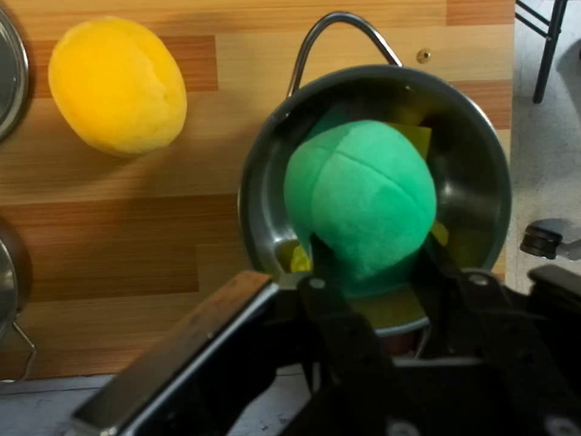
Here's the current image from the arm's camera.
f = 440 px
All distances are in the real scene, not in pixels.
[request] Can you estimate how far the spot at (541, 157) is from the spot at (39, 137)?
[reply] 39.8in
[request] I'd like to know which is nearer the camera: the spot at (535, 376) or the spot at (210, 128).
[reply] the spot at (535, 376)
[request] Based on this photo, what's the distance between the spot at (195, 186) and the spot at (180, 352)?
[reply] 8.6in
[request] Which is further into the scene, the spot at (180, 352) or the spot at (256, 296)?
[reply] the spot at (256, 296)
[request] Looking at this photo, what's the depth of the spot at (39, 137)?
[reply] 11.6in
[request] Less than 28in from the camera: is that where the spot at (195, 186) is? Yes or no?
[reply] yes
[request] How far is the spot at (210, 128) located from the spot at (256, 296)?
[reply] 7.9in
